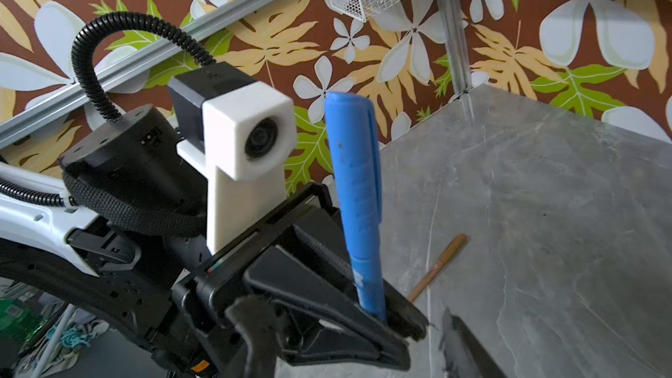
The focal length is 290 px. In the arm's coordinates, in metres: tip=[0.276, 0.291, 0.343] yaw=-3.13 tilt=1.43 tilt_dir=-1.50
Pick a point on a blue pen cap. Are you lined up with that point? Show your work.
Blue pen cap: at (350, 110)
Where the gripper would land if lowered straight down: below the picture
Gap right in the picture ≈ 0.021 m
Gap up in the picture ≈ 0.028 m
Picture right, in the arm's axes = (cos(yaw), sin(yaw)) = (cos(-3.13), sin(-3.13)) = (-1.000, -0.012)
Picture up, in the arm's axes = (-sin(yaw), cos(yaw)) = (0.012, -1.000)
Move = gap right × picture right + gap up × picture up = 0.021 × (-1.000, -0.012) + 0.028 × (0.012, -1.000) = (-0.021, -0.028) m
Target = tip + move = (0.276, 0.291) + (-0.021, -0.028) = (0.255, 0.263) m
Distance to move = √((-0.021)² + (-0.028)²) = 0.035 m
Lined up (within 0.02 m)? 0.035 ≥ 0.02, so no
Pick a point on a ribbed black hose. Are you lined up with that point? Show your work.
Ribbed black hose: at (24, 192)
Where the gripper would land if lowered straight down: below the picture
Gap right in the picture ≈ -0.305 m
Gap up in the picture ≈ 0.158 m
Picture right, in the arm's axes = (cos(yaw), sin(yaw)) = (cos(-3.13), sin(-3.13)) = (-1.000, -0.012)
Picture up, in the arm's axes = (-sin(yaw), cos(yaw)) = (0.012, -1.000)
Move = gap right × picture right + gap up × picture up = -0.305 × (-1.000, -0.012) + 0.158 × (0.012, -1.000) = (0.307, -0.154) m
Target = tip + move = (0.276, 0.291) + (0.307, -0.154) = (0.583, 0.137) m
Distance to move = √(0.307² + (-0.154)²) = 0.343 m
Lined up (within 0.02 m)? 0.343 ≥ 0.02, so no
